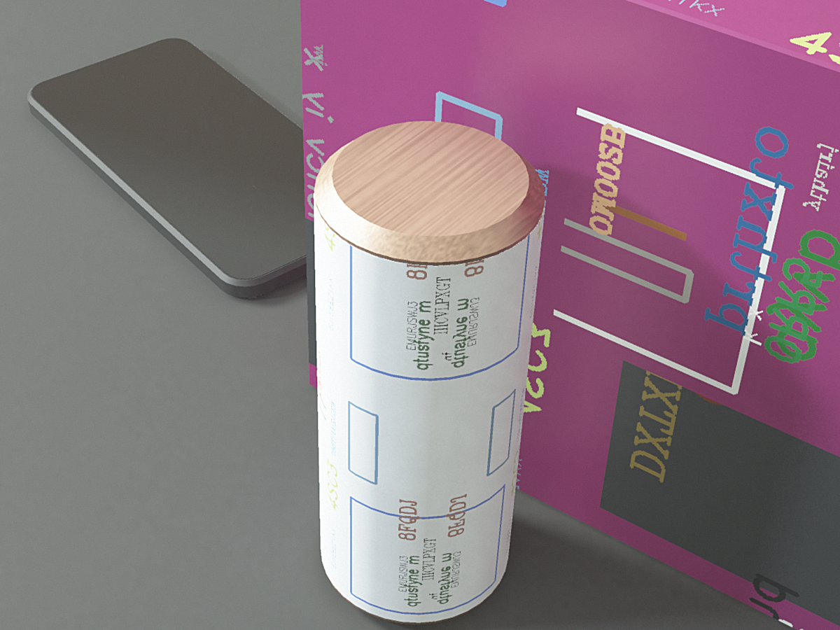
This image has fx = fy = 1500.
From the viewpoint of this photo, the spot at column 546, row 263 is 394 mm away.
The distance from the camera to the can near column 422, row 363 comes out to 345 mm.
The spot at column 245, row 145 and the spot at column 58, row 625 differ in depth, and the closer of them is the spot at column 58, row 625.
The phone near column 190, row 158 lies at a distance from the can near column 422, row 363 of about 244 mm.
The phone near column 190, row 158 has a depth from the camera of 563 mm.
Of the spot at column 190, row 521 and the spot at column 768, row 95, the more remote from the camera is the spot at column 190, row 521.
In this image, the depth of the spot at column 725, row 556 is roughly 415 mm.
